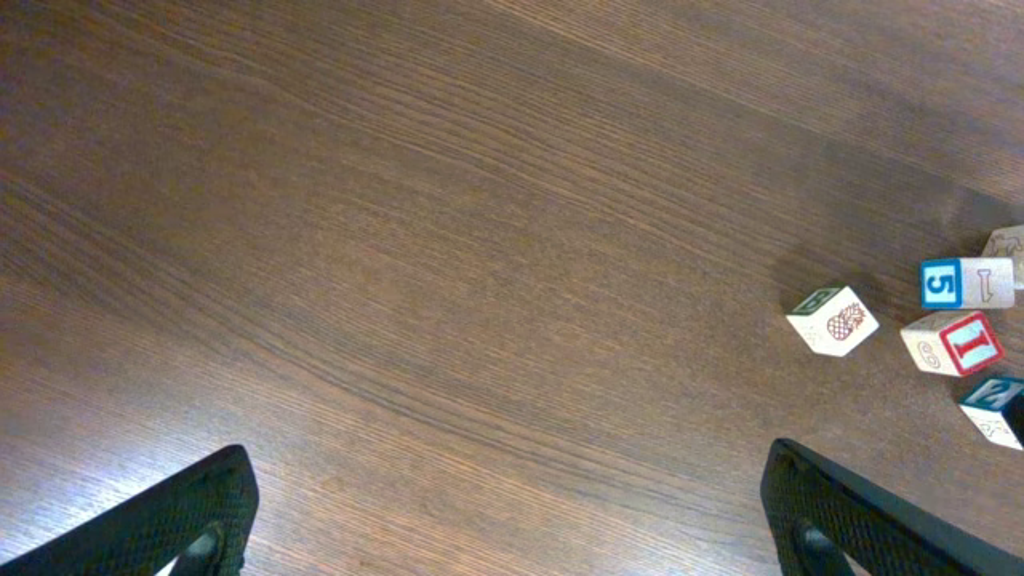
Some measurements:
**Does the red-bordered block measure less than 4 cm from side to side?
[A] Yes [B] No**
[A] Yes

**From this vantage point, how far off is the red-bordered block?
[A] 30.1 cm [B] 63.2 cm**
[A] 30.1 cm

